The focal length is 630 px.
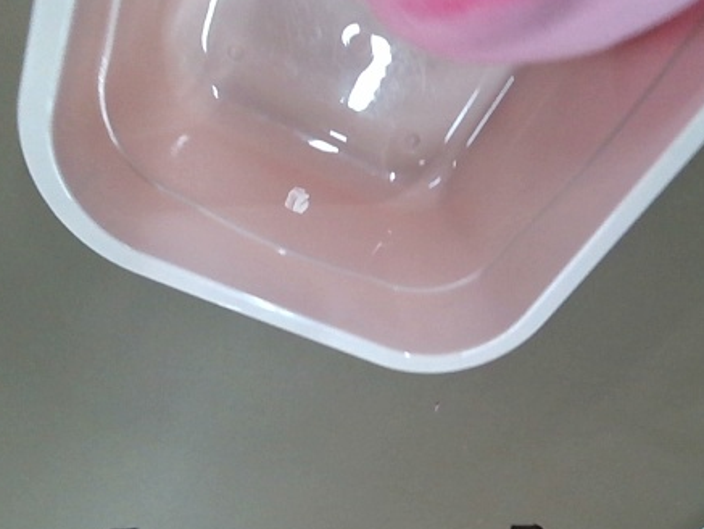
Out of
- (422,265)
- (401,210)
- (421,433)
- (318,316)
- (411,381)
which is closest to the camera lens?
(318,316)

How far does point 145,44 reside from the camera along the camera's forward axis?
34.5 cm

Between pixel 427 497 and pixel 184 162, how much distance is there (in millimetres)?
416

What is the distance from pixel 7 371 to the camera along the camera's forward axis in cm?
49.4

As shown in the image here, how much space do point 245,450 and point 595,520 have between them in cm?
36.4

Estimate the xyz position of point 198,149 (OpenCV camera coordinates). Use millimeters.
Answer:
(-81, -60, 337)

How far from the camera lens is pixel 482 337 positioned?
0.297 metres

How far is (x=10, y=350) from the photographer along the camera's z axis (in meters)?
0.482

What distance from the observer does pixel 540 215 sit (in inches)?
11.90

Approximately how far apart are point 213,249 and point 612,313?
0.321m

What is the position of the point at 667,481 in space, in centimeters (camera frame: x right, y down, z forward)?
(30.6, 21.0, 57.9)

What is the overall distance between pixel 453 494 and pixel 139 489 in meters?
0.300

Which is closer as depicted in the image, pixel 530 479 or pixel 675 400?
pixel 675 400

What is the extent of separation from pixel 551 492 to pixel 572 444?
0.233 feet

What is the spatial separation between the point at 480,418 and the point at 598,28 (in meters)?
0.355

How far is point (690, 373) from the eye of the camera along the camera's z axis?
50.3cm

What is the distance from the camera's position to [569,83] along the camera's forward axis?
1.071ft

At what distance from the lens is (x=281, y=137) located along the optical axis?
1.231ft

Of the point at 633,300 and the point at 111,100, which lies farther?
the point at 633,300

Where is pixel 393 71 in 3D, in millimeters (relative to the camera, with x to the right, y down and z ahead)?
(24, -108, 360)

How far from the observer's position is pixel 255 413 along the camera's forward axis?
1.715 feet

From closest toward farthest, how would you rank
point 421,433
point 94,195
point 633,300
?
point 94,195
point 633,300
point 421,433

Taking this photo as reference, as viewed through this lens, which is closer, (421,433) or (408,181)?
(408,181)
